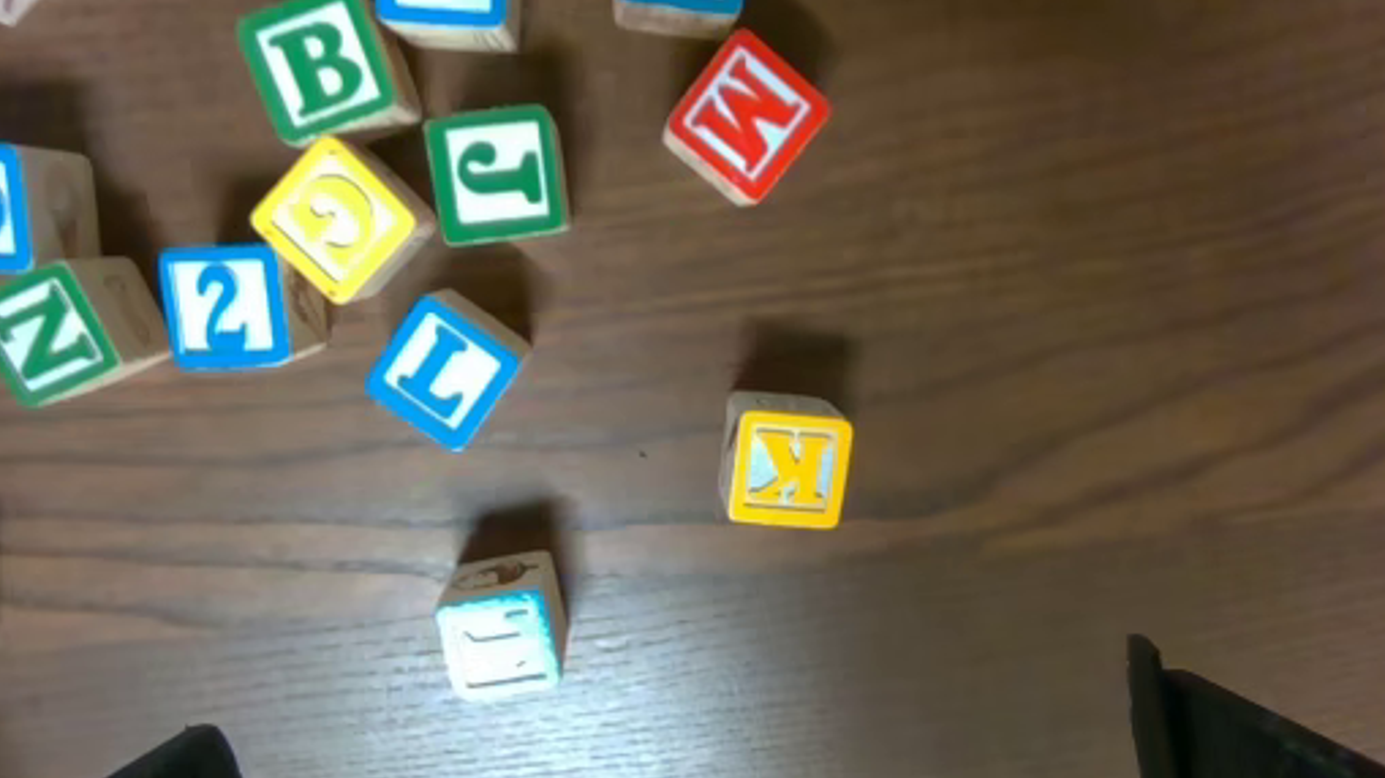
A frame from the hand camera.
- How far is the blue-faced cube at <442, 376> away from the yellow cube at <338, 218>? Give it in centimeters. Roughly is fine. Reply in plain English.
- Somewhere around 5 cm.
- Width across the yellow cube at <338, 218>, please. Give it in centimeters. Roughly is fine. Reply in plain English.
- About 3 cm.
- Give me the width of the blue-faced cube at <442, 376>, please. Give it in centimeters. Roughly is fine. Reply in plain English.
- Approximately 3 cm.
